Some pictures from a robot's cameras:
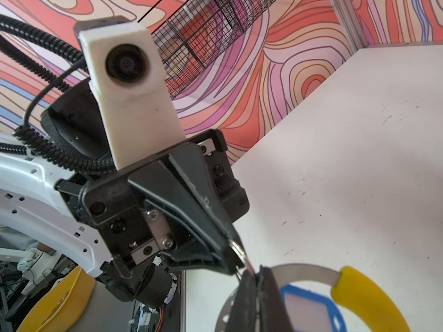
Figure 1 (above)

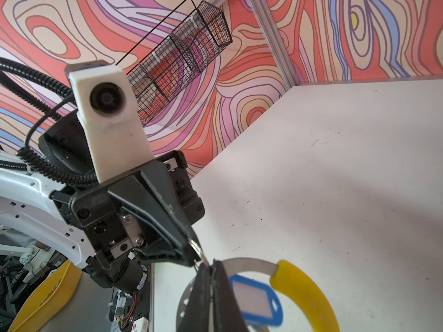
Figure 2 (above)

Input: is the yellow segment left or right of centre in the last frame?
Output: right
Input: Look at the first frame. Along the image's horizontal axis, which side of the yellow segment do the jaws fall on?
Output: left
